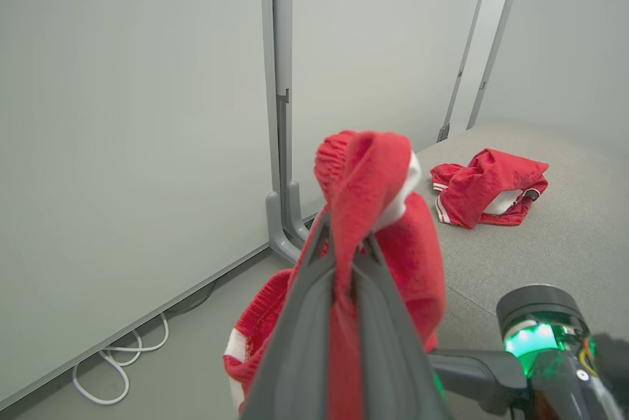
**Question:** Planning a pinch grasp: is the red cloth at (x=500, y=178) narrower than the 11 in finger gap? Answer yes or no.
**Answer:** yes

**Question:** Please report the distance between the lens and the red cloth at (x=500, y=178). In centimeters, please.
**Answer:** Close to 44 cm.

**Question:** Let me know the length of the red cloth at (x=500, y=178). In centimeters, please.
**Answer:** My estimate is 20 cm.

